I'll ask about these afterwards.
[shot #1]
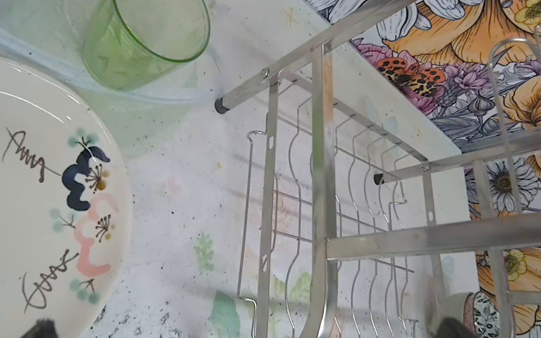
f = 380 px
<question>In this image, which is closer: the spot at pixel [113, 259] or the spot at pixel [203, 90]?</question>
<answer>The spot at pixel [113, 259].</answer>
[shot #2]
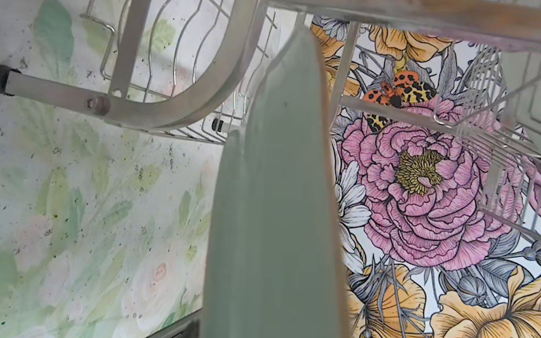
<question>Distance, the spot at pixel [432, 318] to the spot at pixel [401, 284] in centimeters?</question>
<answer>7.8 cm.</answer>
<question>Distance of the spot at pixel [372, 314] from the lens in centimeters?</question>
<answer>82.7 cm.</answer>
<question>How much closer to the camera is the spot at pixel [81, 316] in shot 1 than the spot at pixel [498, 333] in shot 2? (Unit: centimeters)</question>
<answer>50.6 cm.</answer>
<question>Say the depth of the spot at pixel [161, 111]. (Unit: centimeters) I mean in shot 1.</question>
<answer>36.1 cm.</answer>
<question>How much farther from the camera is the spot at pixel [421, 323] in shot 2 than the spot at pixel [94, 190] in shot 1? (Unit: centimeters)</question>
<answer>51.1 cm.</answer>
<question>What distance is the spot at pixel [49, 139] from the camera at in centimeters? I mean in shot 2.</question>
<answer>26.0 cm.</answer>
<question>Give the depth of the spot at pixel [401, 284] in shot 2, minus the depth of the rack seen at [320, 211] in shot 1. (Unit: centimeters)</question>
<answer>55.7 cm.</answer>
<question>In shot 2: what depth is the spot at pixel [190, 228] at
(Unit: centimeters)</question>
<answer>53.1 cm.</answer>
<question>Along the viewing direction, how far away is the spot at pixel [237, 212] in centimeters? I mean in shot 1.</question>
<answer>40.3 cm.</answer>
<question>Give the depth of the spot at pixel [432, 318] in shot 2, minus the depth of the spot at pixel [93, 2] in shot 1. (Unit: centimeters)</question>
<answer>46.9 cm.</answer>
